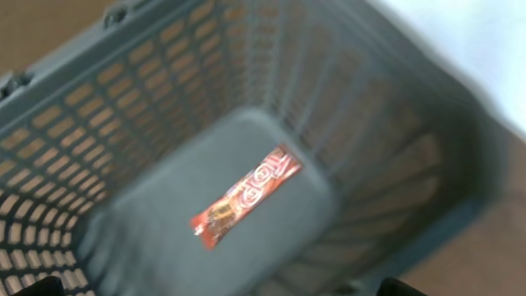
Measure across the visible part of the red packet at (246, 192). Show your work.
True span ≈ 17.7 cm
Edge pixels: (199, 235), (291, 153)
Apparent span = √((291 − 199)² + (235 − 153)²) = 123 px
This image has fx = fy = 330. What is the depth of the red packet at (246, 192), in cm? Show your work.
Depth = focal length × true span ÷ apparent span = 330 × 17.7 ÷ 123 = 47.5 cm
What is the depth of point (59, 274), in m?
0.409
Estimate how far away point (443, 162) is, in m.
0.235
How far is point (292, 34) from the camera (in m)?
0.332
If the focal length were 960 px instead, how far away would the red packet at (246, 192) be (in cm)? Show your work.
Depth = focal length × true span ÷ apparent span = 960 × 17.7 ÷ 123 = 138.1 cm
